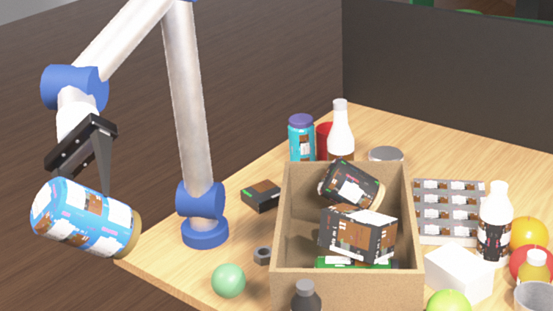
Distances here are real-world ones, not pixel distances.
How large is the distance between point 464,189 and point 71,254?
1796 millimetres

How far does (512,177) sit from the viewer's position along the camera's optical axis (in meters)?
1.63

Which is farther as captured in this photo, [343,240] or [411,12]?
[411,12]

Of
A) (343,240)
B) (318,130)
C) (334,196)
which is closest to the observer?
(343,240)

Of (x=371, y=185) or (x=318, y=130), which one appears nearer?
(x=371, y=185)

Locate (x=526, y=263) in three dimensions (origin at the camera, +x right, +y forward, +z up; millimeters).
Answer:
(424, 1196, -184)

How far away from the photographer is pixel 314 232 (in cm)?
147.9

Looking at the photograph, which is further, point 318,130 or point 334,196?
point 318,130

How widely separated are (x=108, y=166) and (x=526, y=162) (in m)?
1.09

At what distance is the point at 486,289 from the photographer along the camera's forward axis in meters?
1.27

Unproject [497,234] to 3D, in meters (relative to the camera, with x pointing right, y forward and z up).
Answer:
(0.412, 1.312, -0.147)

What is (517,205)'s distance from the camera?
5.024 feet

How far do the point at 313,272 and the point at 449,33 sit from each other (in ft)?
2.78

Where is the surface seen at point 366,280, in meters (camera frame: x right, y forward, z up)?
(0.151, 1.178, -0.210)

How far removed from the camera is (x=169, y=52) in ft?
4.14

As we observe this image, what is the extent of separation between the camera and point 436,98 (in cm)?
185.6

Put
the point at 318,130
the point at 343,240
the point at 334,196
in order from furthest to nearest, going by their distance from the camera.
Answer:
the point at 318,130 > the point at 334,196 > the point at 343,240

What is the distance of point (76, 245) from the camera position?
0.93 m

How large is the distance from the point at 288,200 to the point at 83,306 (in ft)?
4.45

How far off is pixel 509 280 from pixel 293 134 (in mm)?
596

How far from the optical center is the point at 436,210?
149.2 cm

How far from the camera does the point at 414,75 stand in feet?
6.13

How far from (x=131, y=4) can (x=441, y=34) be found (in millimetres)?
891
